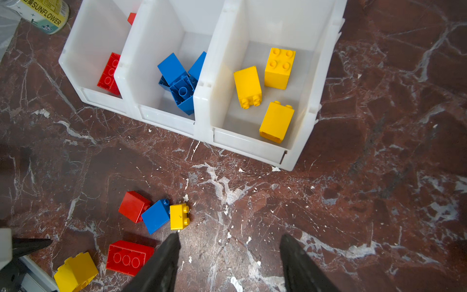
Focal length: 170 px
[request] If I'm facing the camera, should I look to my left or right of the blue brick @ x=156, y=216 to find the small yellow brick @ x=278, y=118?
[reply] Left
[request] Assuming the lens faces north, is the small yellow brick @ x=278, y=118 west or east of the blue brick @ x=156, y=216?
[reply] East
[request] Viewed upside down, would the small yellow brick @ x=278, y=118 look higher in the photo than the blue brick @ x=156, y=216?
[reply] No
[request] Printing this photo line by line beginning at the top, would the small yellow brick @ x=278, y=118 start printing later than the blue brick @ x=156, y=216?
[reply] No
